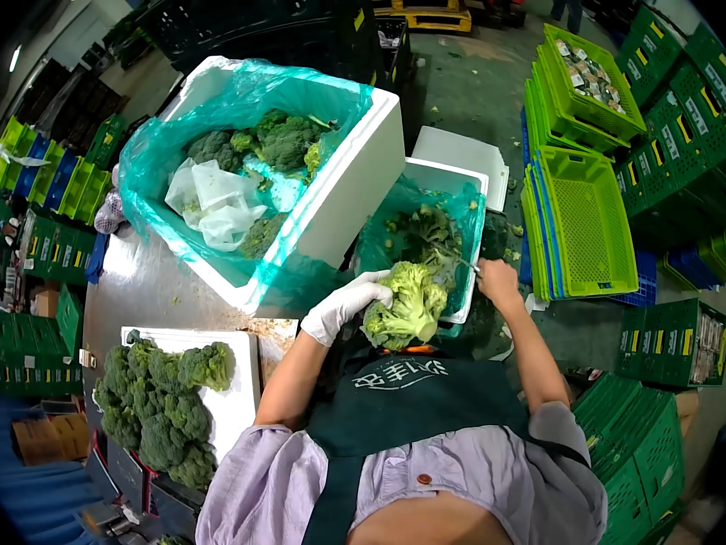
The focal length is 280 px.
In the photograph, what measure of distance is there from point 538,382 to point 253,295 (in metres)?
0.44

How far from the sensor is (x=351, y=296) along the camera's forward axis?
1.255ft

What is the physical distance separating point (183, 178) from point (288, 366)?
0.47 m

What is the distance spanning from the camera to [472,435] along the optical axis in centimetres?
23.0

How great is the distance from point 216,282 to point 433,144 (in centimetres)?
133.6

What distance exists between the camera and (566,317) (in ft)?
3.65

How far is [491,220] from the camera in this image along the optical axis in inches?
50.46

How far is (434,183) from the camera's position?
1.08 meters

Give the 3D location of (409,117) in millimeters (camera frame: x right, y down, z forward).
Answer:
(266, -898, 1429)

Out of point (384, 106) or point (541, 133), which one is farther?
point (541, 133)

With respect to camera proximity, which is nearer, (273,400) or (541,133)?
(273,400)

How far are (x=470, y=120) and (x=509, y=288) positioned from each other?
4.614 ft

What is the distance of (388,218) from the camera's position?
1079 mm

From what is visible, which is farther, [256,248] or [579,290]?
[579,290]

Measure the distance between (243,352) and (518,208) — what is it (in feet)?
4.55

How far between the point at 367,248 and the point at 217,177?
547 mm

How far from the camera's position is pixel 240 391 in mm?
548

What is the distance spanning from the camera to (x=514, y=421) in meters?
0.25

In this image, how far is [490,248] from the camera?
130.0 cm

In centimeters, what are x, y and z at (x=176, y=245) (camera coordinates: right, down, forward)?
(-31.6, -4.8, 39.5)

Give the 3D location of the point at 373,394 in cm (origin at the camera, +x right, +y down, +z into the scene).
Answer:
(1.2, 14.9, 31.8)

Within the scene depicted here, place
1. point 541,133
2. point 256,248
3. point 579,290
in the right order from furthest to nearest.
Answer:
point 541,133 > point 579,290 > point 256,248

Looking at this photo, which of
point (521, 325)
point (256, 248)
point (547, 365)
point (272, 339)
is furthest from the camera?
point (272, 339)
